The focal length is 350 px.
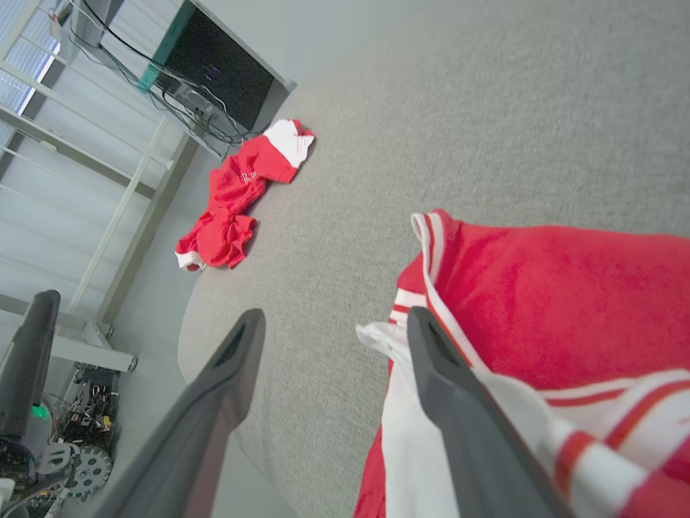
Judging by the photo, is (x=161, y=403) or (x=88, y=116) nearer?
(x=161, y=403)

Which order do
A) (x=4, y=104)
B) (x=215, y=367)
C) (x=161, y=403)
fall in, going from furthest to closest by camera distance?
(x=4, y=104) > (x=161, y=403) > (x=215, y=367)

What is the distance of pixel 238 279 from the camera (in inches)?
15.42

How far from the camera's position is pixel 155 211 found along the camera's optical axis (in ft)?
7.43

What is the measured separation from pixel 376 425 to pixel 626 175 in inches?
6.69

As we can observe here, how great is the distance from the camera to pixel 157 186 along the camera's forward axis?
2.31m

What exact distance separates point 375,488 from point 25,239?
2527 millimetres

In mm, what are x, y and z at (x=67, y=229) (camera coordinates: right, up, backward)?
(-1639, 174, -2026)

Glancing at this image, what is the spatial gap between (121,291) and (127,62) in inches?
51.79

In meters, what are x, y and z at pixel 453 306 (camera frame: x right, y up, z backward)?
(0.046, -0.020, -0.151)

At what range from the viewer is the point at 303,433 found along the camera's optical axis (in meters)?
0.24

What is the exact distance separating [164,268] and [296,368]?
1857 mm

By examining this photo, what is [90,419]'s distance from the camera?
1.39 m

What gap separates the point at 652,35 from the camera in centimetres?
17.9

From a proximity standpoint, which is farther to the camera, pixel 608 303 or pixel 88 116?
pixel 88 116

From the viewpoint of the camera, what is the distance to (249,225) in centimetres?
39.7

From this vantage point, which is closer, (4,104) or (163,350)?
(163,350)

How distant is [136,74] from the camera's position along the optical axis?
1.51m

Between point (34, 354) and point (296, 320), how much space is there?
168 mm

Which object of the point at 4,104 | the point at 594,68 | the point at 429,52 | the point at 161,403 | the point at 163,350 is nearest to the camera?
the point at 594,68

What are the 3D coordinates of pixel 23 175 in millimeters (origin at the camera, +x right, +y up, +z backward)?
(-1797, 472, -1905)

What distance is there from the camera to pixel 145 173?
7.451ft

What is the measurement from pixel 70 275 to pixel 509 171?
2521 millimetres
